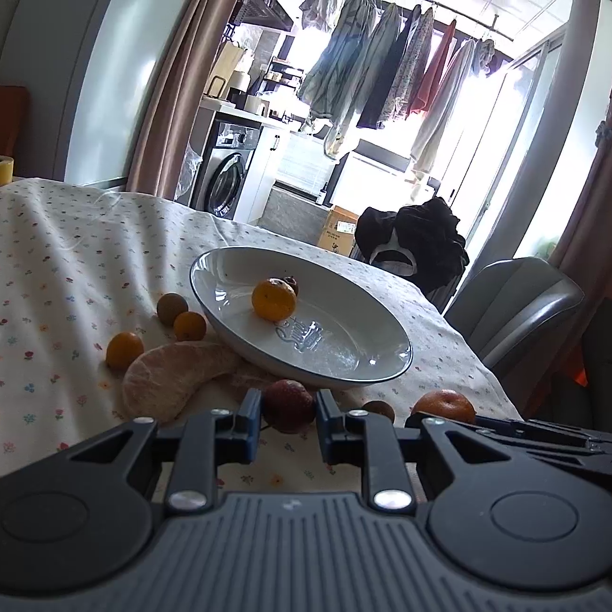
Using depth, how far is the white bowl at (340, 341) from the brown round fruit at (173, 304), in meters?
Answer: 0.160 meters
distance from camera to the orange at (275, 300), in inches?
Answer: 12.2 inches
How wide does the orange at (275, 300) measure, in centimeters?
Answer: 4.0 centimeters
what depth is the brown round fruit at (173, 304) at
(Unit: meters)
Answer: 0.268 meters
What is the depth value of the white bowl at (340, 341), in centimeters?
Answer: 33.5 centimeters
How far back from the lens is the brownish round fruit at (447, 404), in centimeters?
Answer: 18.5 centimeters
